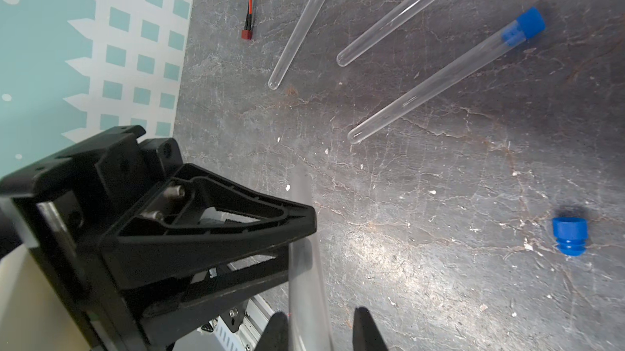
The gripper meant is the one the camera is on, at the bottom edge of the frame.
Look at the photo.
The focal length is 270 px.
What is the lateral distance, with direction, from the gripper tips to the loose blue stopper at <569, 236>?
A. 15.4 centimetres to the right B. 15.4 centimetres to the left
A
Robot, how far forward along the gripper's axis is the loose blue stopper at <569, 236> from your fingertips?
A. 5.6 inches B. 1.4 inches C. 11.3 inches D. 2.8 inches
D
